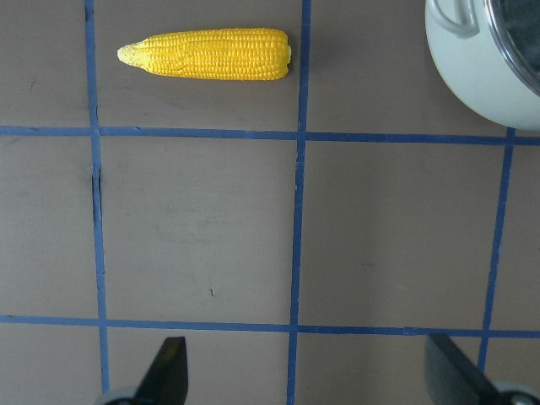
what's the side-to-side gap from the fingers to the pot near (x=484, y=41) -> Close to 16 cm right.
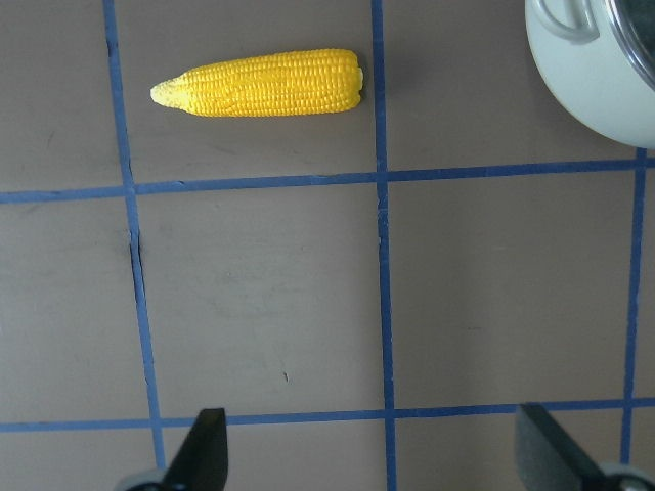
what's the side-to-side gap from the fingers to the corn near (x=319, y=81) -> Close to 2 cm left.
